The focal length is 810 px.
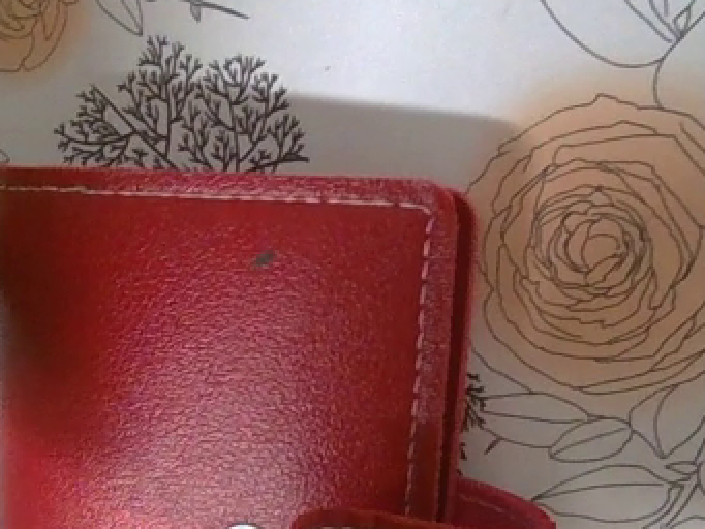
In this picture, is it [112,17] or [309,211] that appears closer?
[309,211]

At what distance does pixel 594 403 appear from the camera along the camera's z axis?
11.1cm

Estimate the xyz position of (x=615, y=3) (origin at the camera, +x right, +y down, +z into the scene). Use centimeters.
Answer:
(3.3, -3.3, 10.7)

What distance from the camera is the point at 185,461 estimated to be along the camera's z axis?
106 millimetres

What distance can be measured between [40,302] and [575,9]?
82mm

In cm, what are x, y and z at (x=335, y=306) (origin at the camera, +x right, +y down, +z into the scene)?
(-0.2, 0.5, 10.0)

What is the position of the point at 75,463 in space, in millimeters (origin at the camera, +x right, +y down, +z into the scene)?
(-39, 28, 110)

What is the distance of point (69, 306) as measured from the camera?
0.11m

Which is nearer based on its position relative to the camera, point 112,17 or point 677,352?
point 677,352

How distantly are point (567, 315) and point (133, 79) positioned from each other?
77mm

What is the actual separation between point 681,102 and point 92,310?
8.1 centimetres

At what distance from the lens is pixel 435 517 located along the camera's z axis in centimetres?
10.1

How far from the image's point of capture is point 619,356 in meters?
0.11

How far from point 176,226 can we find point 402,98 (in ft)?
0.12

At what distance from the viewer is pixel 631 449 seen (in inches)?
4.31

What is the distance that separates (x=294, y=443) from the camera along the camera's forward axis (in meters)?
0.10

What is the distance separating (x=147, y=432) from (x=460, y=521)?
45 millimetres

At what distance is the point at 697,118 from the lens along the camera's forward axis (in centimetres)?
10.5

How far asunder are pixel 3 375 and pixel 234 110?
53mm

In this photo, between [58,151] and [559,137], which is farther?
[58,151]

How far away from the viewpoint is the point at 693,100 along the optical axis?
105mm
